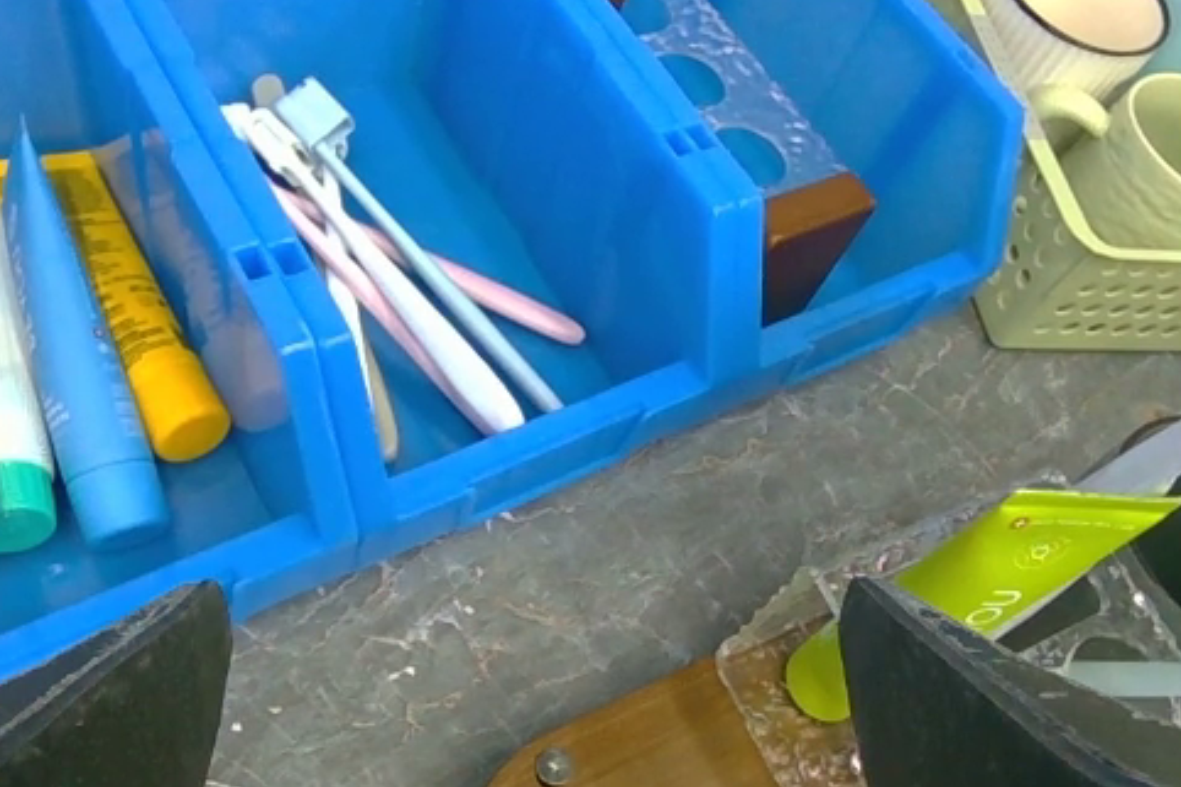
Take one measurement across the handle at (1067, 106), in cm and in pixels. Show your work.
Physical size ≈ 3.6 cm
Edge pixels: (1031, 96), (1108, 119)
Apparent size = √((1108 - 1031)² + (119 - 96)²) = 80 px
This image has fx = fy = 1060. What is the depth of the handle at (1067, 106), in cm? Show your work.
Distance from the camera = focal length · physical size / apparent size = 1060 · 3.6 / 80 = 47.7 cm
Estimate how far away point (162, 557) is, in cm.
36.5
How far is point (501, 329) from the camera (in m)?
0.44
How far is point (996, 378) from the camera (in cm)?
50.1
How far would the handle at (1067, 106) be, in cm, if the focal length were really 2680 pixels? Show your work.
Distance from the camera = focal length · physical size / apparent size = 2680 · 3.6 / 80 = 120.6 cm
